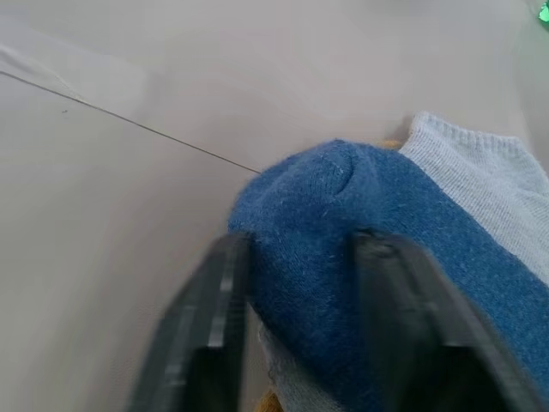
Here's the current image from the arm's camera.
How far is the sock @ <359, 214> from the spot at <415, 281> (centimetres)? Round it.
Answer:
4 cm
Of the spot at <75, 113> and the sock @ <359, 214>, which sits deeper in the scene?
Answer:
I think the spot at <75, 113>.
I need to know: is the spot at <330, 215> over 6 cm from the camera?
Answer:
Yes.
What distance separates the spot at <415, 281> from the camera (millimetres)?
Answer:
Looks like 67 mm.
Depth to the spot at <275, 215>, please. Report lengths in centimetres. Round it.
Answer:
It's 10 cm away.
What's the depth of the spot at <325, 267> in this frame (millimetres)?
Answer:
93 mm or so.
